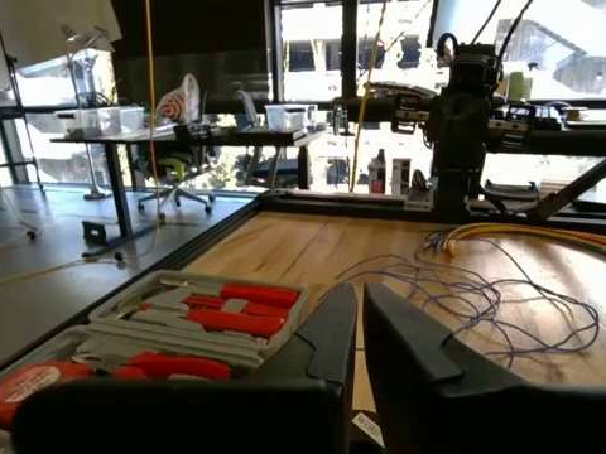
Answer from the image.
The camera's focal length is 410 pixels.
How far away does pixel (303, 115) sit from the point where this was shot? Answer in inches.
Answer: 110 in from the camera.
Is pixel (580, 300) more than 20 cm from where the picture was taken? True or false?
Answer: true
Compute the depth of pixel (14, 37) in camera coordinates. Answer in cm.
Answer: 381 cm from the camera.
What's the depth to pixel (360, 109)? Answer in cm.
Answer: Around 118 cm.
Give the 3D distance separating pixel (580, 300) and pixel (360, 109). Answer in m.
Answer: Estimated: 0.84 m.
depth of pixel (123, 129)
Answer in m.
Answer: 2.60 m.
